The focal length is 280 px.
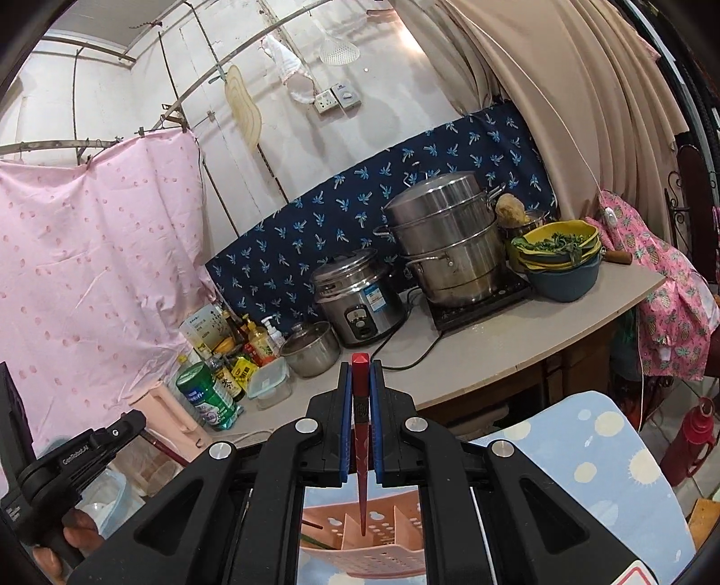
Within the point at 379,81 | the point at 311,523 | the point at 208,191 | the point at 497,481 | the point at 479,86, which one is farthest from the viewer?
the point at 208,191

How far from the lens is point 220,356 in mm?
953

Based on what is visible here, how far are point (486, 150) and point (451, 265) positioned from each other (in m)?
0.55

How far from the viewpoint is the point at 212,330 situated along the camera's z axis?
3.425ft

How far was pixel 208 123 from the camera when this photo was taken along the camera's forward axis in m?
0.96

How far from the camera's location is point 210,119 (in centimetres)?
95.8

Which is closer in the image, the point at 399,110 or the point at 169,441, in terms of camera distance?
the point at 169,441

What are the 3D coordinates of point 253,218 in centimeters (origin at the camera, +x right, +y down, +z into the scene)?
(-47.6, -37.1, 112.4)

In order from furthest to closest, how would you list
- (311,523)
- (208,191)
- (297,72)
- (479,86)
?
1. (208,191)
2. (479,86)
3. (297,72)
4. (311,523)

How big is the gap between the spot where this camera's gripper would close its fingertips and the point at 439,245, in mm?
567

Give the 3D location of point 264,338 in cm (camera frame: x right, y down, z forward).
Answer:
(-36.6, 13.6, 100.5)

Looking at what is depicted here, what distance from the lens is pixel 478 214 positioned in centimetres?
60.9

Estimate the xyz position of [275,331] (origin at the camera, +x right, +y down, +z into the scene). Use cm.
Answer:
(-35.8, 12.0, 111.2)

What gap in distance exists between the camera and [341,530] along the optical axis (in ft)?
0.91

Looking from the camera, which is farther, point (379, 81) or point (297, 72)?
point (379, 81)

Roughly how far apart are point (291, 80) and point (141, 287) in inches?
35.10

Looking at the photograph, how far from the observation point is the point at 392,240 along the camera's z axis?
100.6cm

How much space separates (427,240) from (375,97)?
2.413 ft

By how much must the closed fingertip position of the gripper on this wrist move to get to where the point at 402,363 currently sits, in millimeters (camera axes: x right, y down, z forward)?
(101, 118, 555)

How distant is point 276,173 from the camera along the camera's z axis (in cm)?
105.1

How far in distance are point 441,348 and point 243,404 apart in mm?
685

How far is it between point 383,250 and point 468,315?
1.486 ft

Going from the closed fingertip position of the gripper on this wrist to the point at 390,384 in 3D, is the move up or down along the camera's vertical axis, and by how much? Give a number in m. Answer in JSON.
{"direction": "down", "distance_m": 0.154}

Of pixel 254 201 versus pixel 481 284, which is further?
pixel 254 201

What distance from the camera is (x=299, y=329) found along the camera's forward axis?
0.85 meters

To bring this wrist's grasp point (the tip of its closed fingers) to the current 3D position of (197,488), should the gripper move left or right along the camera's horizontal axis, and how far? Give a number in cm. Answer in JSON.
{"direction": "left", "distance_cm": 4.2}

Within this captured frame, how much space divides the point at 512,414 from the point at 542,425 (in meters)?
0.67
